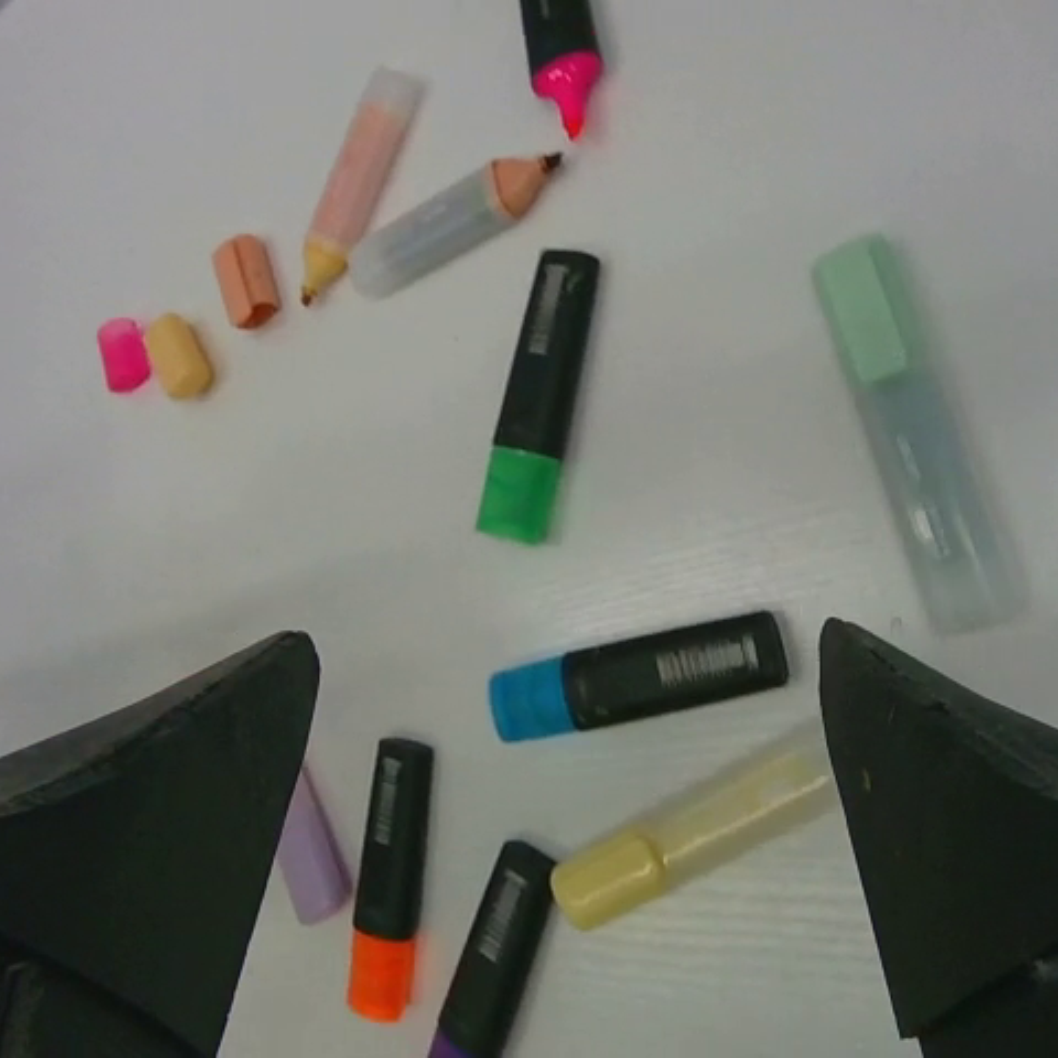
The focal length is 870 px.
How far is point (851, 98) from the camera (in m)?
0.271
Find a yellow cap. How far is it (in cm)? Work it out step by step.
Position in the image: (607, 880)
Endpoints: (593, 848), (625, 913)
Apparent span = sqrt((625 - 593)^2 + (913 - 848)^2) = 72 px
True span ≈ 2.3 cm
Depth = focal length * true span / apparent span = 870 * 2.3 / 72 = 27.8 cm
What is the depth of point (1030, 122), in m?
0.245
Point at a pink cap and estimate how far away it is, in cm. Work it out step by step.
Position in the image: (122, 342)
Endpoints: (117, 318), (131, 389)
Apparent span = sqrt((131 - 117)^2 + (389 - 318)^2) = 72 px
True span ≈ 3.8 cm
Depth = focal length * true span / apparent span = 870 * 3.8 / 72 = 45.9 cm
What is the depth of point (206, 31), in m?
0.436
